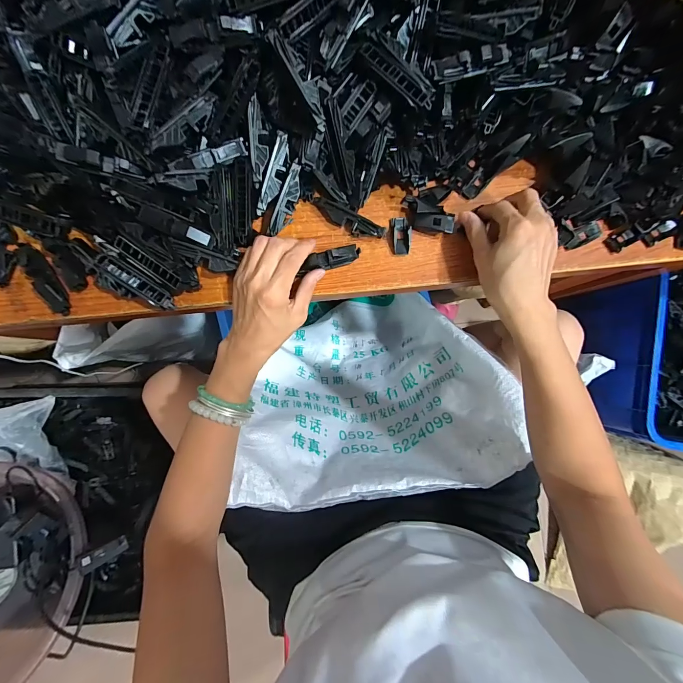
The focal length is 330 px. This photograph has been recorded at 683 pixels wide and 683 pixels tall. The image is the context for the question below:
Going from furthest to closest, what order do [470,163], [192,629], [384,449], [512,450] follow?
1. [384,449]
2. [512,450]
3. [470,163]
4. [192,629]

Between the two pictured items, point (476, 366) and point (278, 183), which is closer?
point (278, 183)

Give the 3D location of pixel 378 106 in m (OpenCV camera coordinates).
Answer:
(0.035, -0.221, 0.306)

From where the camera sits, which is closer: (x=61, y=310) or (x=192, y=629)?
(x=192, y=629)

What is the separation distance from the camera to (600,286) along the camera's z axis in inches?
30.77

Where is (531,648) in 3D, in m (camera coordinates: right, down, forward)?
(0.115, 0.186, 0.198)

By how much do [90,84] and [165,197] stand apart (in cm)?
10.4

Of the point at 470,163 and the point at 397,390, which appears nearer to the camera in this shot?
the point at 470,163

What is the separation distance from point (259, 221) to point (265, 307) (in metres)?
0.114

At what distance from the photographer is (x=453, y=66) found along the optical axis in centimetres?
29.2

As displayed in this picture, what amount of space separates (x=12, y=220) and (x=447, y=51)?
17.50 inches

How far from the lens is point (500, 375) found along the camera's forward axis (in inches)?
18.08

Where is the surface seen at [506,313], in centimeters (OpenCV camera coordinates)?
(15.5, -2.6, 30.5)

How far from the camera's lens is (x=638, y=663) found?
0.191 m

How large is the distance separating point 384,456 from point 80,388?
1.853ft

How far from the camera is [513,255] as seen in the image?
0.950 ft

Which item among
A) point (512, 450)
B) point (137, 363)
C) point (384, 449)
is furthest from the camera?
point (137, 363)

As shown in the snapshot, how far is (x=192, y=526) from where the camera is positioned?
11.66 inches

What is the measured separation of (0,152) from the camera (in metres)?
0.277

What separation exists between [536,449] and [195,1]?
507 millimetres

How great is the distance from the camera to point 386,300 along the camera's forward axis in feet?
2.646

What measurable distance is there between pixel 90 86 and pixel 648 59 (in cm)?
52.8

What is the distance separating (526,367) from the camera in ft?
1.045
